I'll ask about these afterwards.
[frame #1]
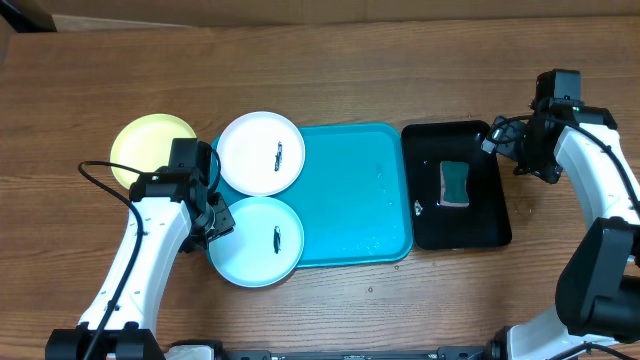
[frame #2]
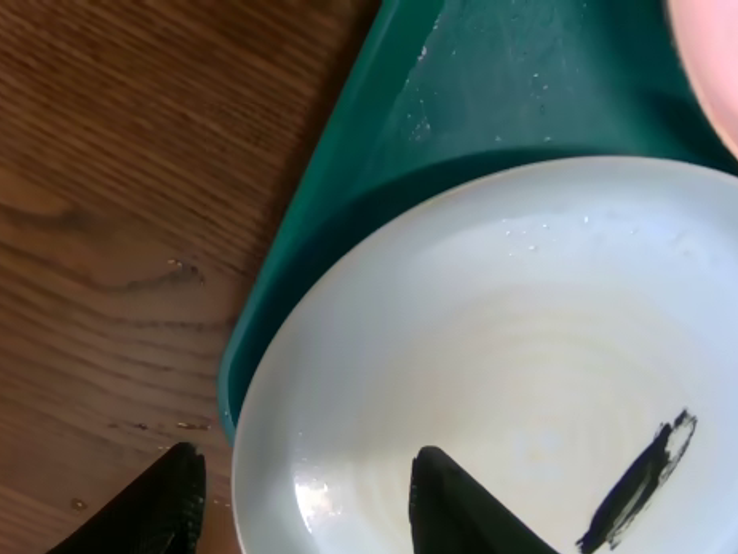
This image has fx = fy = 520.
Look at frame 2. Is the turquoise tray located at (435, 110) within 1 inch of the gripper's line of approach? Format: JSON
{"answer": false}

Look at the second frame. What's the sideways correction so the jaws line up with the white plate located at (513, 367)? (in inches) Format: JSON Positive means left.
{"left_in": -2.5}

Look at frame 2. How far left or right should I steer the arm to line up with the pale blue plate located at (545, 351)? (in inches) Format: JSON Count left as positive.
{"left_in": -2.8}

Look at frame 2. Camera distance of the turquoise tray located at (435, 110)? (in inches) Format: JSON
{"answer_in": 5.5}

